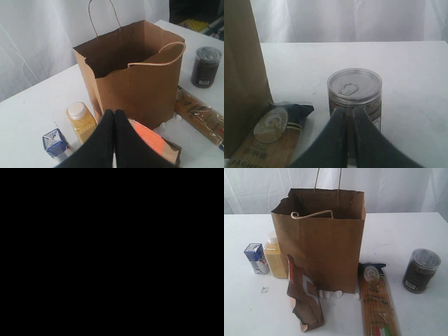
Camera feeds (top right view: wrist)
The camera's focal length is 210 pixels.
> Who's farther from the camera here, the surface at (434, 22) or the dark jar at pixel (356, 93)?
The surface at (434, 22).
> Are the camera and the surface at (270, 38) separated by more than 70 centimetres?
Yes.
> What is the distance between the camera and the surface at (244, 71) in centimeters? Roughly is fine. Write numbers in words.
Thirty-five centimetres.
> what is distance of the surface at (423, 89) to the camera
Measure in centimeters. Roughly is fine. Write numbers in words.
Forty-seven centimetres.
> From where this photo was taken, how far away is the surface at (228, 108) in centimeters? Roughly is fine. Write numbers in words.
Thirty-five centimetres.
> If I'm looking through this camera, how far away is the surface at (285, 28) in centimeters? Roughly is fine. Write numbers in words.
Eighty-three centimetres.
